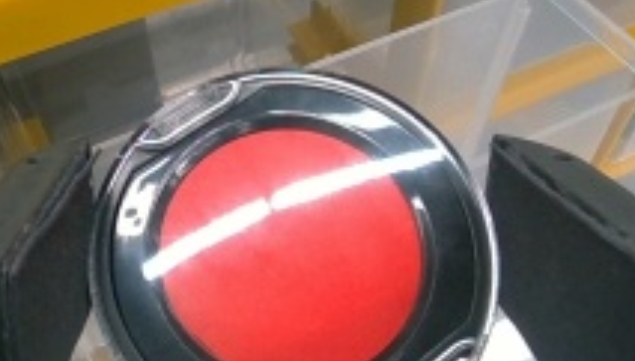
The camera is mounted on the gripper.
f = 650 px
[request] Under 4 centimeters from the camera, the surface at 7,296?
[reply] No
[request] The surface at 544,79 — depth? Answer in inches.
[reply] About 9 inches
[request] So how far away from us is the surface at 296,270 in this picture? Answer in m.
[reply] About 0.08 meters
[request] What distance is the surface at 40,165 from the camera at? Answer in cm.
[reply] About 9 centimeters
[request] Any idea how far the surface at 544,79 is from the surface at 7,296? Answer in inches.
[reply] About 8 inches
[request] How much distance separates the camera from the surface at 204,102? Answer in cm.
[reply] About 8 centimeters
